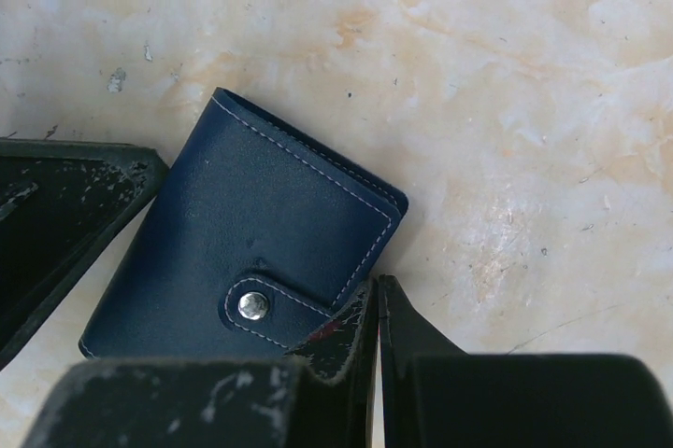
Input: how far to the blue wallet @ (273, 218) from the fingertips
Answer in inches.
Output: 1.8 inches
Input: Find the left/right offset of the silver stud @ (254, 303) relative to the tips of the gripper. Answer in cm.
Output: 4.1 centimetres to the left
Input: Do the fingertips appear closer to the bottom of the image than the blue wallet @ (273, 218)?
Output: yes
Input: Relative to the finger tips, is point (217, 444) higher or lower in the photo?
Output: lower
